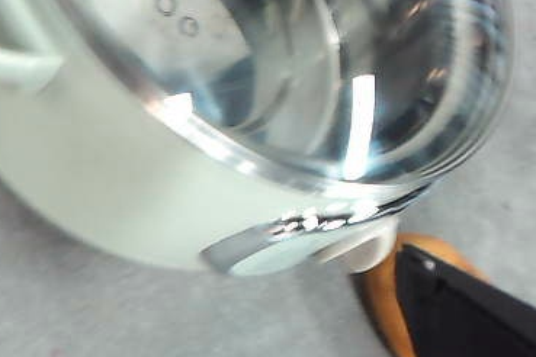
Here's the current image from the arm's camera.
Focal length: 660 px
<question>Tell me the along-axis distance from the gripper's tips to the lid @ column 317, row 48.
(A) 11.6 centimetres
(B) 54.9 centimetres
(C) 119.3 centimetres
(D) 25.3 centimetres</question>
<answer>(D)</answer>
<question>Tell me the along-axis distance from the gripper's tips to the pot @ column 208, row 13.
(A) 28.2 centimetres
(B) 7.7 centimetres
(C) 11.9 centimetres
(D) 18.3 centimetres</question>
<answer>(A)</answer>
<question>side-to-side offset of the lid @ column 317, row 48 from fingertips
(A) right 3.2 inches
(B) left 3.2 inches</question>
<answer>(A)</answer>
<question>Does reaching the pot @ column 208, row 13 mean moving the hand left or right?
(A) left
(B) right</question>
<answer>(B)</answer>
